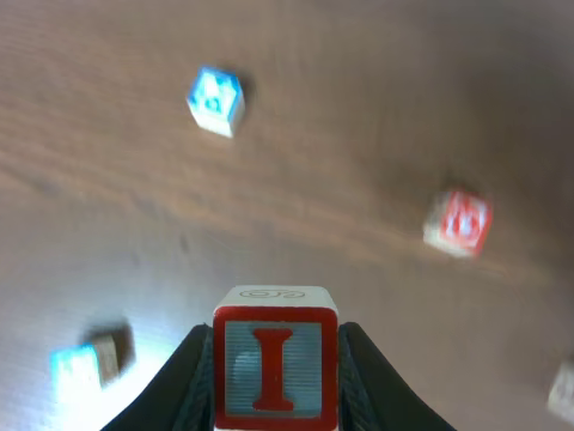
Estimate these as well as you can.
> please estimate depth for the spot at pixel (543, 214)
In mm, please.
~299 mm
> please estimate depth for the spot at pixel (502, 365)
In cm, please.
~28.4 cm
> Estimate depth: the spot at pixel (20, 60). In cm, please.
~30.6 cm
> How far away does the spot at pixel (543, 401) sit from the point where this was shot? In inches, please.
~11.1 in
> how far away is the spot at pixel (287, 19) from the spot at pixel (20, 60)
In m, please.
~0.221 m
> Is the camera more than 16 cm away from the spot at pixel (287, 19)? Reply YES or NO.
YES
